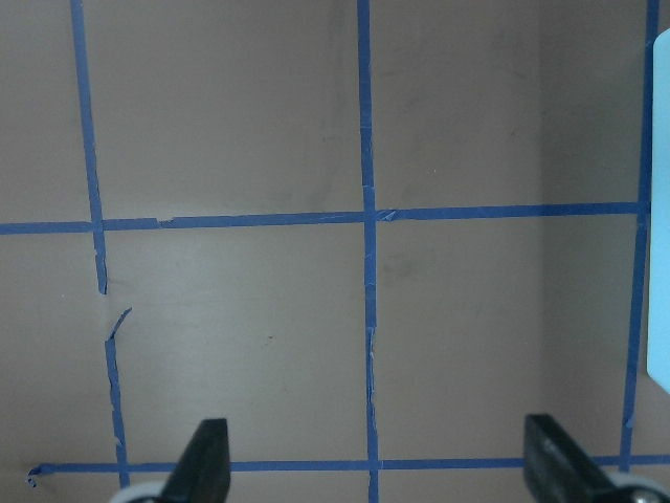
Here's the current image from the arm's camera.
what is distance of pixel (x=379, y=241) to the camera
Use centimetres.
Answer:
About 43.9cm.
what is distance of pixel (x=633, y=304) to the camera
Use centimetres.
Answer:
About 44.0cm.
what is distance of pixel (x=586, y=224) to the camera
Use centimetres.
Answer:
About 43.0cm.
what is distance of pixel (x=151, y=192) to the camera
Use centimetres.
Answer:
About 43.8cm.
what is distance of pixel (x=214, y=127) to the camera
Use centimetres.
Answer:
About 42.7cm.
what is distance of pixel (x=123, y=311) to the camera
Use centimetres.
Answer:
About 45.7cm.
